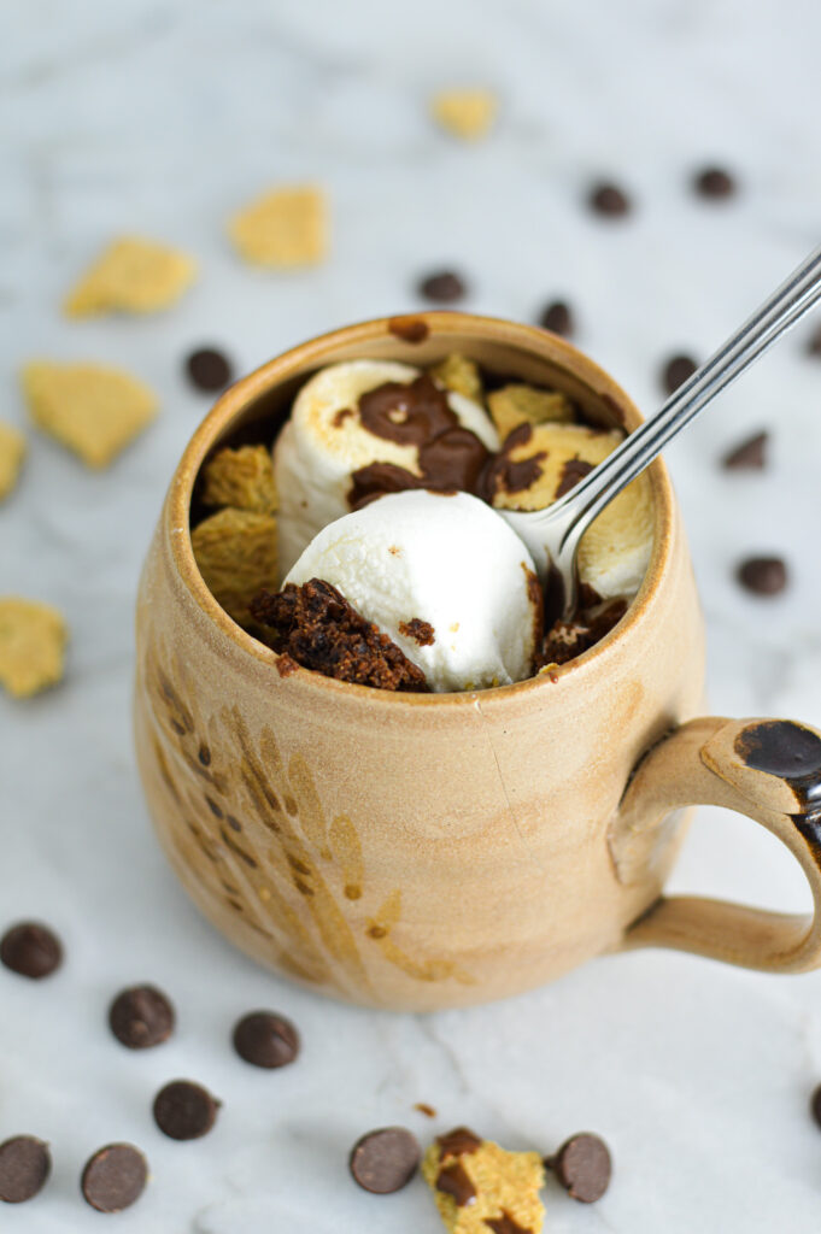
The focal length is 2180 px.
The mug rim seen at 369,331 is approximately 8 centimetres in width.
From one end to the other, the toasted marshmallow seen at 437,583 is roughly 4 centimetres.
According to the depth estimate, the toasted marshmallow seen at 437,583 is 33 centimetres from the camera.
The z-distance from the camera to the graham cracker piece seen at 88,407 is 46 centimetres.
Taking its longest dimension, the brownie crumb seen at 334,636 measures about 3 centimetres.
